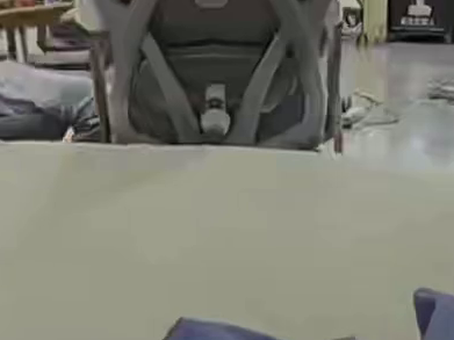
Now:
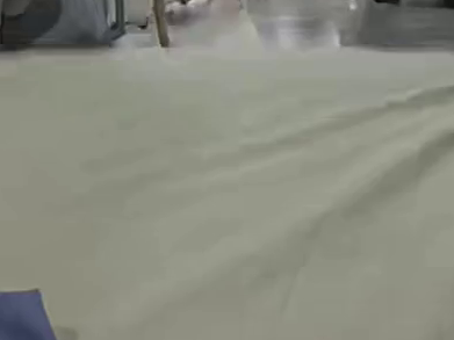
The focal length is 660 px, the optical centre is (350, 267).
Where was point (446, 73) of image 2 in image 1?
out of view
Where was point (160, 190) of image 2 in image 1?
out of view
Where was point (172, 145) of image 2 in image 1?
out of view
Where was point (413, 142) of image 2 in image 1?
out of view
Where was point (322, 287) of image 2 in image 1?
out of view
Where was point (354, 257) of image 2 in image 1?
out of view
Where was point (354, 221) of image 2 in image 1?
out of view
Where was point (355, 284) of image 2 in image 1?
out of view
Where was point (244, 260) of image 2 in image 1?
out of view
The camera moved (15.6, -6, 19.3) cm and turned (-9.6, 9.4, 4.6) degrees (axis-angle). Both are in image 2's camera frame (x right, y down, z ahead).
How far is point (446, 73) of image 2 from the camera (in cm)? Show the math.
Match in image 1: out of view, so can't triangulate
Estimated depth ≈ 69.5 cm
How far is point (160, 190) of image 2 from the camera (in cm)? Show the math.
Match in image 1: out of view, so can't triangulate
Estimated depth ≈ 45.3 cm
